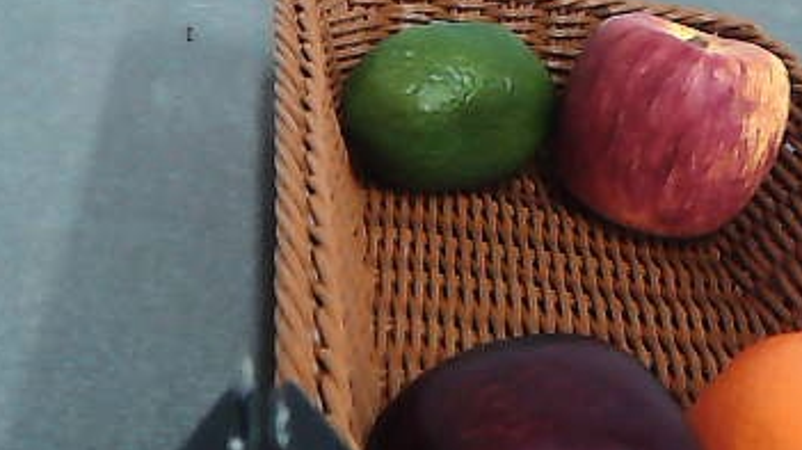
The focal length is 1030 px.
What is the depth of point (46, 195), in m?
0.351
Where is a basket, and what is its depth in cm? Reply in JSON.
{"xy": [396, 282], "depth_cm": 32.2}
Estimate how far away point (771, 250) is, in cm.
34.7
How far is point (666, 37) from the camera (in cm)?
33.8
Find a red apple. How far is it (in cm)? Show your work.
Pixel: (670, 124)
Edge pixels: (640, 230), (698, 30)
Span in the image = √((698 − 640)² + (230 − 30)²) = 208 px
Actual span ≈ 6.8 cm
Distance = focal length × actual span / span in the image = 1030 × 6.8 / 208 = 33.7 cm
